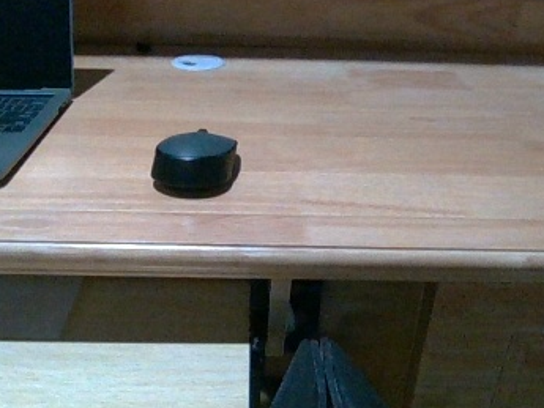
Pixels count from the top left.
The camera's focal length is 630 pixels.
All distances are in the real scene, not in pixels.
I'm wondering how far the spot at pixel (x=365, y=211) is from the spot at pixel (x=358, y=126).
17.0 cm
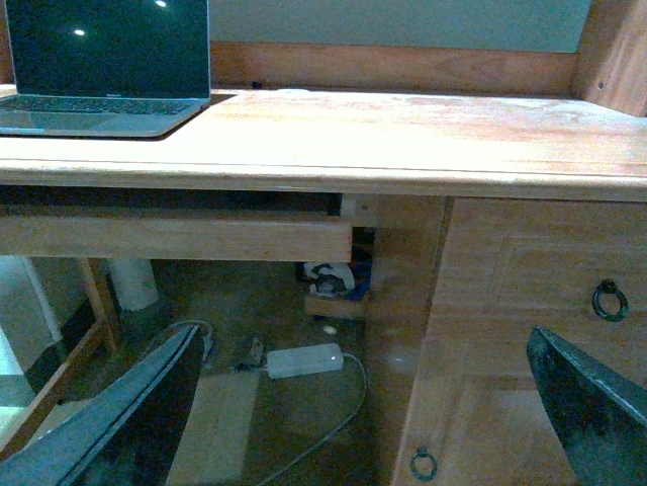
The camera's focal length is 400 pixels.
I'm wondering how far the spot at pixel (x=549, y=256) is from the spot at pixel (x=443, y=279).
11.2 cm
